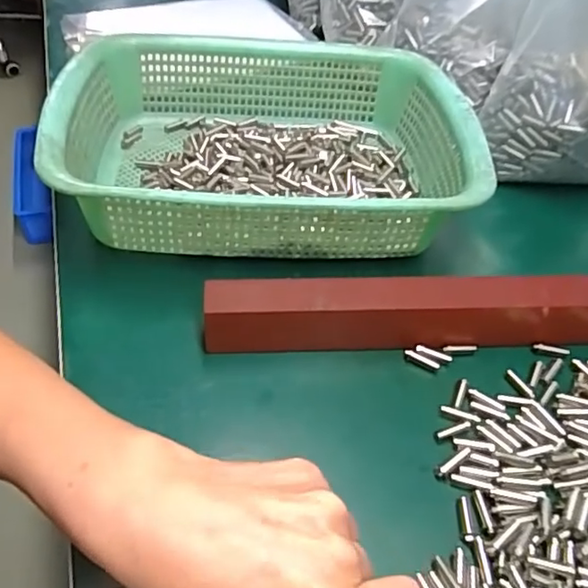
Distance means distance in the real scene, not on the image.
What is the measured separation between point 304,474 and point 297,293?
124mm

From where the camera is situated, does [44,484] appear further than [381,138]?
No

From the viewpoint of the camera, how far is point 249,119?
0.52 m

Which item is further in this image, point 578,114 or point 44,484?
point 578,114

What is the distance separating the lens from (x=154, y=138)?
0.49 meters

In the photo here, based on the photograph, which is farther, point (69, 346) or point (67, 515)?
point (69, 346)

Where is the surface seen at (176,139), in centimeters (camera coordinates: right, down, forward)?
(-10.2, -13.3, 48.9)

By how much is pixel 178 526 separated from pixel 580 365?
0.862 ft

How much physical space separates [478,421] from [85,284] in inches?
10.30

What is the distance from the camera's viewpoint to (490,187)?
1.205ft

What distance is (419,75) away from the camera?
1.576 ft

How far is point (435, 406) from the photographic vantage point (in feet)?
1.10

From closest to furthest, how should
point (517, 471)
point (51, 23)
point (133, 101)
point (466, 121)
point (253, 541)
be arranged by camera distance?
point (253, 541)
point (517, 471)
point (466, 121)
point (133, 101)
point (51, 23)

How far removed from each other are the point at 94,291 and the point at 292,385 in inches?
5.93

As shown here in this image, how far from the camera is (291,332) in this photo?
0.34 metres

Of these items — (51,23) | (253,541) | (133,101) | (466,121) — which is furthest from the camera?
(51,23)

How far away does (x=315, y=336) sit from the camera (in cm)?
35.0

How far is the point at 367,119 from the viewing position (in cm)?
52.6

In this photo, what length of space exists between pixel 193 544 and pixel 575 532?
0.18m

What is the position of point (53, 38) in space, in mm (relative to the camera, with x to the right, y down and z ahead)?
(-284, -301, 657)

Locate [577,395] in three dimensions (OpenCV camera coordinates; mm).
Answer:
(162, 57, 343)

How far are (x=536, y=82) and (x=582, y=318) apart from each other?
0.650 ft

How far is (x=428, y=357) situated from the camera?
0.36 metres
